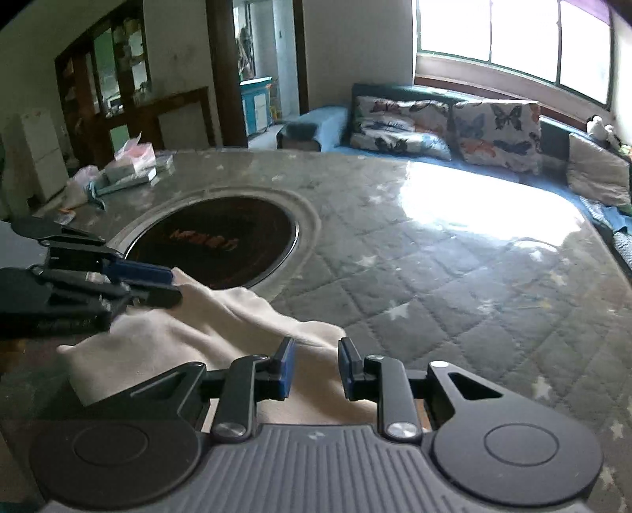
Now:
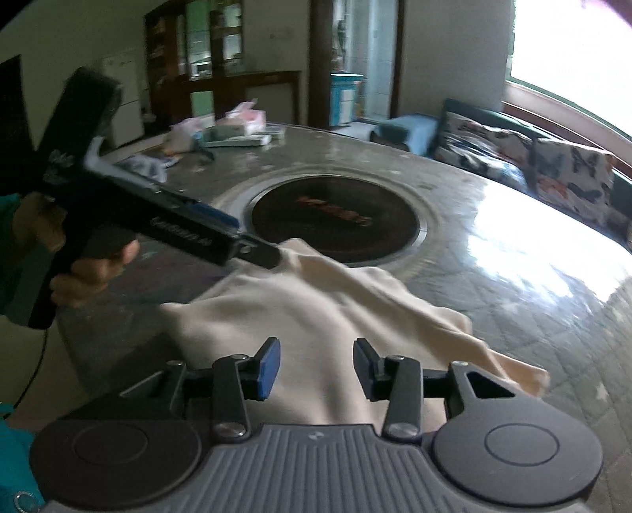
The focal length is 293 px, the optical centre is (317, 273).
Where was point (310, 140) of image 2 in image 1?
[197, 163]
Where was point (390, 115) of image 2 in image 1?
[300, 112]
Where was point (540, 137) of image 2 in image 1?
[457, 101]
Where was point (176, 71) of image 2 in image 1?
[91, 111]
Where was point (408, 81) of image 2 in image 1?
[314, 75]
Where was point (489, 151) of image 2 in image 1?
[405, 127]
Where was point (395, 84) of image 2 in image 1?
[301, 81]
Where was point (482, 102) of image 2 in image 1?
[392, 80]
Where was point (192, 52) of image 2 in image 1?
[105, 88]
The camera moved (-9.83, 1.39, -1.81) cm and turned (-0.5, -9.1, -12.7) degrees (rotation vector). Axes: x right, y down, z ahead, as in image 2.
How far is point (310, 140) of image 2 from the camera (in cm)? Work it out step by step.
Same point in image 1: (197, 163)
Lens distortion: too large to triangulate
Depth ≈ 63.4 cm
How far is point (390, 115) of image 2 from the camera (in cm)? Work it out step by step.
Same point in image 1: (300, 112)
Lens distortion: too large to triangulate
Depth ≈ 203.4 cm
